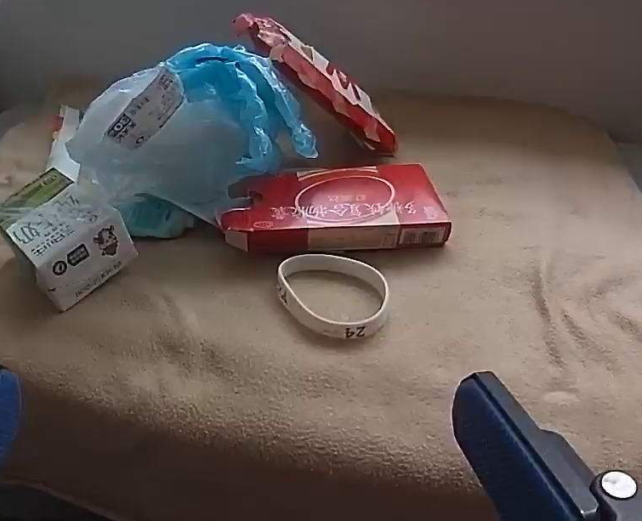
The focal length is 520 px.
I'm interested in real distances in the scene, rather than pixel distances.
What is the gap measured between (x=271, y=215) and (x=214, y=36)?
31.9 cm

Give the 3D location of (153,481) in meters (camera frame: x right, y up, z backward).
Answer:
(-0.089, -0.127, -0.266)

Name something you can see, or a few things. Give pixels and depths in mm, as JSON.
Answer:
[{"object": "flat red box", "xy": [335, 207], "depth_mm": 349}, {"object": "blue plastic bag", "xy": [195, 127], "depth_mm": 350}, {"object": "tan blanket", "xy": [526, 305], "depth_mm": 314}, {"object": "white wristband", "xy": [332, 292], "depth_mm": 322}]

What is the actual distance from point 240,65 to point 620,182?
14.14 inches

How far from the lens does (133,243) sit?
0.357 m

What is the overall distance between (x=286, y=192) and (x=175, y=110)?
95 mm

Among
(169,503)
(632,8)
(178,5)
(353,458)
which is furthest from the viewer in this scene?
(178,5)

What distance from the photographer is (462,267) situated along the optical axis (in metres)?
0.343

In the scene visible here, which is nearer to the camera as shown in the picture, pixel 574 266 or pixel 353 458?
pixel 353 458

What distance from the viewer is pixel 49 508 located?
1.323 ft

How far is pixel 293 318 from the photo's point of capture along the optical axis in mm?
306

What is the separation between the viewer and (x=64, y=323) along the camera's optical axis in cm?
29.6

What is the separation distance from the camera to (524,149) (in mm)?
468

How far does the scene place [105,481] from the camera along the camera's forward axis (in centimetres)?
27.8

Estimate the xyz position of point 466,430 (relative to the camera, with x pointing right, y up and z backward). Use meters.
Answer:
(0.033, -0.037, -0.108)

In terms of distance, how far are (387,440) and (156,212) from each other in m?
0.235

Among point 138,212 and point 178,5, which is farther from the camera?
point 178,5

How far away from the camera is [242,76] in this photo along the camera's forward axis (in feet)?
1.058
